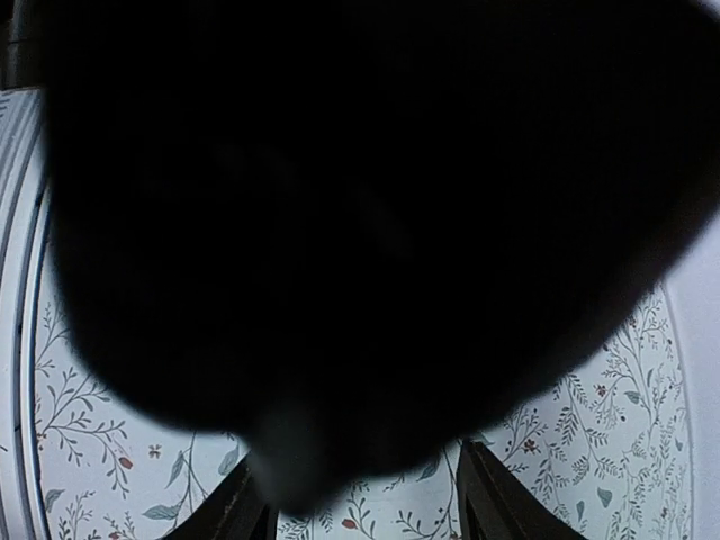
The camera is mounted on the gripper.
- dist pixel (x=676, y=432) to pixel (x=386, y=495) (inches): 15.9
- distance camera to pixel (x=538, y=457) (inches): 11.6
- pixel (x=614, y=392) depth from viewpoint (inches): 13.4
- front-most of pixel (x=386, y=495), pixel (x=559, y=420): pixel (x=386, y=495)
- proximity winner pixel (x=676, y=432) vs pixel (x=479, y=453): pixel (x=479, y=453)
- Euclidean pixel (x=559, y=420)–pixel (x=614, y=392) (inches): 3.6
